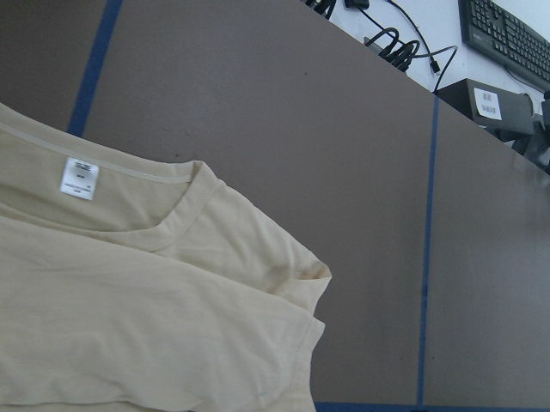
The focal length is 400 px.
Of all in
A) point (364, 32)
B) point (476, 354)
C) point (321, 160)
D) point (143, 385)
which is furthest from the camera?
point (364, 32)

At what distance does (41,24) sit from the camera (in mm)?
280

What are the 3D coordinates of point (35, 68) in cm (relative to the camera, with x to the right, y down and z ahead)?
(-16.5, -9.7, 27.4)

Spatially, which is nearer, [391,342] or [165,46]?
[165,46]

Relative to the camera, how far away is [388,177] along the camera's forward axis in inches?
18.51

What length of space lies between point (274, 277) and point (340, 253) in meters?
0.09

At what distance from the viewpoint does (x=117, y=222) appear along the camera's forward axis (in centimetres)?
29.1

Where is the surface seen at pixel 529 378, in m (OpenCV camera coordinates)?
(0.378, 0.252, 0.590)

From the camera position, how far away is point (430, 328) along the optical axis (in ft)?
1.56

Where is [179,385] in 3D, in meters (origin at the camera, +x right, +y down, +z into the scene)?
(-0.072, 0.132, 0.297)

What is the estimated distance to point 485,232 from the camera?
0.57 m

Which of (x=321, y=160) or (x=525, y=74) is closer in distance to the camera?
(x=321, y=160)

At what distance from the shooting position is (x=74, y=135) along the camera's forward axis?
283 mm

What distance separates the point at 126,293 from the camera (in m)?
0.29

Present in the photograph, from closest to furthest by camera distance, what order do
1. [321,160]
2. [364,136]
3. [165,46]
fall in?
[165,46]
[321,160]
[364,136]

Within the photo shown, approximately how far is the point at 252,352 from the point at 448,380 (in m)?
0.28

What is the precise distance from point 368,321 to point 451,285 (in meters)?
0.16

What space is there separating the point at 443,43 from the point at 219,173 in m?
0.61

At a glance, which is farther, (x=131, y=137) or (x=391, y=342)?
(x=391, y=342)

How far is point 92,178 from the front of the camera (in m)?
0.28

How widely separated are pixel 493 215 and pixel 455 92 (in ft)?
0.77

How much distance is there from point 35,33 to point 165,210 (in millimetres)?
152

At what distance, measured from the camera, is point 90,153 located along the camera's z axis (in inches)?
11.28
